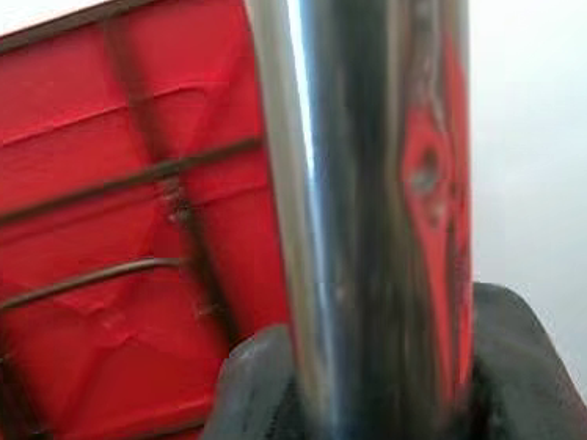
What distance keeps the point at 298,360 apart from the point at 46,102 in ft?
2.943

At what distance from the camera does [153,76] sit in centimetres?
87.0

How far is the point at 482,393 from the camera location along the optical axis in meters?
0.067

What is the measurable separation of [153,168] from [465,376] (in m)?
0.867

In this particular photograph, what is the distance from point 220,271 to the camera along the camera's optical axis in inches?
36.80

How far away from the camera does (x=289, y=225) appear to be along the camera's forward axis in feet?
0.210

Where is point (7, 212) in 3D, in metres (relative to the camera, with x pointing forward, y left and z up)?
(0.916, 0.406, 0.009)

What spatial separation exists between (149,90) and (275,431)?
0.856 metres

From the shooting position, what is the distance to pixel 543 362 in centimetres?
7.0

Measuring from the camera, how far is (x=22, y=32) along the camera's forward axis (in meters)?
0.861

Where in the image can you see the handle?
(360, 197)

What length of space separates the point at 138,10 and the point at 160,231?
299mm

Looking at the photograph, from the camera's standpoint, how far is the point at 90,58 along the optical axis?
865 millimetres

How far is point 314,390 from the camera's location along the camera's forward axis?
0.063m

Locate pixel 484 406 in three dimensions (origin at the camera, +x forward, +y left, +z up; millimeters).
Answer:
(65, -20, -19)
